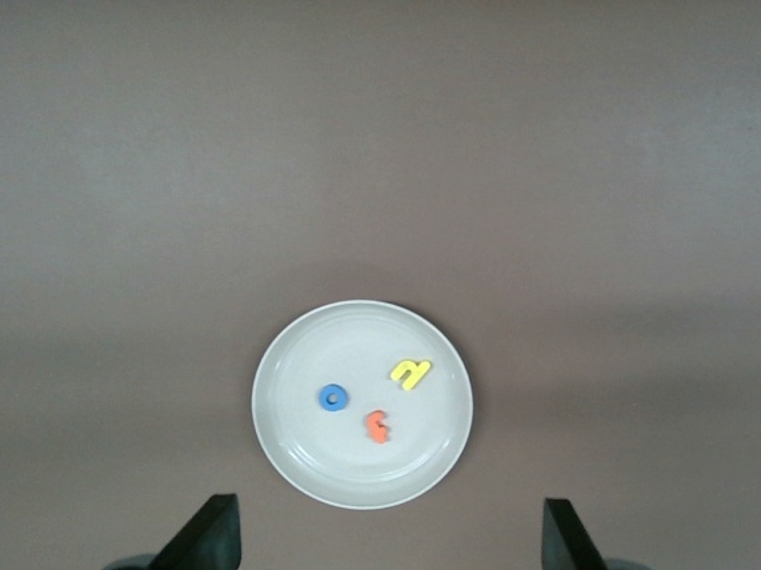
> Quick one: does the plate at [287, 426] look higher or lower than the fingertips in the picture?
higher
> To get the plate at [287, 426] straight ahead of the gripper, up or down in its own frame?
down
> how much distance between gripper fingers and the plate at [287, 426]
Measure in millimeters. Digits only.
347
